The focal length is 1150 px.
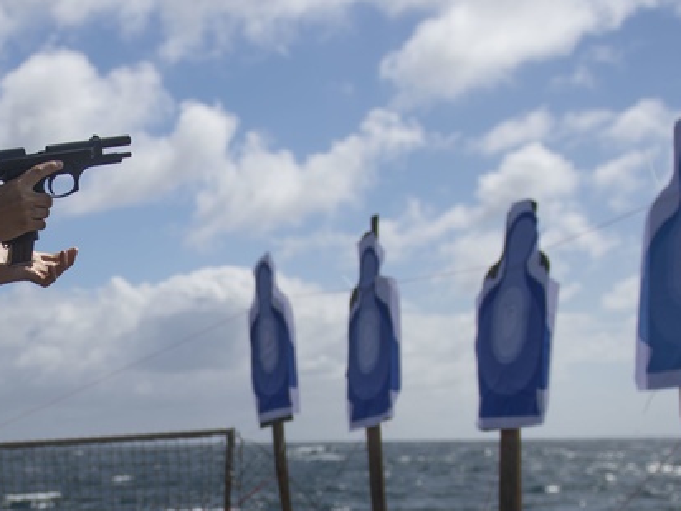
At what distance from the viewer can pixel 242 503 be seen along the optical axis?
12615 mm

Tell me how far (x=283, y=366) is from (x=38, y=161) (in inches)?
297

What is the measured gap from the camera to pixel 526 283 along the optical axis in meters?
7.57

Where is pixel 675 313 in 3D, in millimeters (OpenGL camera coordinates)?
(1809, -316, -6211)

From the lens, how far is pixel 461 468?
71346 millimetres

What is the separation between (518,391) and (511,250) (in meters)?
0.97

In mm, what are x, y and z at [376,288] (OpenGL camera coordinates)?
(287, -272, -9279)

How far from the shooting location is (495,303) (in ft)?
25.6

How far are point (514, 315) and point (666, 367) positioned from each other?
1.57 meters

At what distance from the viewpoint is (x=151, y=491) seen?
15.3 m

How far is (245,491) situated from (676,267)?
854 centimetres

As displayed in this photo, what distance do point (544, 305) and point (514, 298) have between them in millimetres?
302

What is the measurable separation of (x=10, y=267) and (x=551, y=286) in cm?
537

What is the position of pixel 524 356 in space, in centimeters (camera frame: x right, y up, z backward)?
(118, -65, -736)

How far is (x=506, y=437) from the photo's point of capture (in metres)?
7.40

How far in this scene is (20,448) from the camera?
12730 mm

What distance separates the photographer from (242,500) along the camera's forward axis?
1254 cm

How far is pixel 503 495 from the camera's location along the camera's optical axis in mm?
7315
